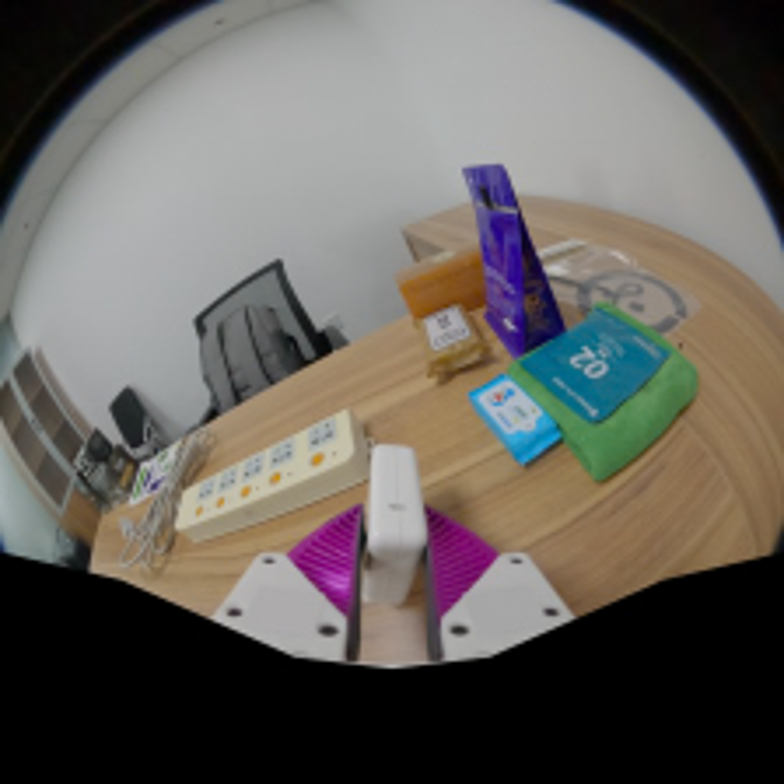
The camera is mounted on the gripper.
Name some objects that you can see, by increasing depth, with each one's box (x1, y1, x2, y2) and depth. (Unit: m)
green cloth: [508, 301, 700, 480]; 0.167 m
blue tissue packet: [522, 308, 668, 424]; 0.209 m
teal packet: [469, 374, 560, 466]; 0.232 m
purple bag: [462, 164, 564, 357]; 0.256 m
white power strip: [175, 410, 371, 542]; 0.260 m
clear plastic bag: [539, 242, 700, 332]; 0.343 m
orange box: [396, 245, 486, 318]; 0.373 m
gray backpack: [200, 304, 304, 416]; 0.838 m
black mesh office chair: [196, 259, 346, 424]; 0.857 m

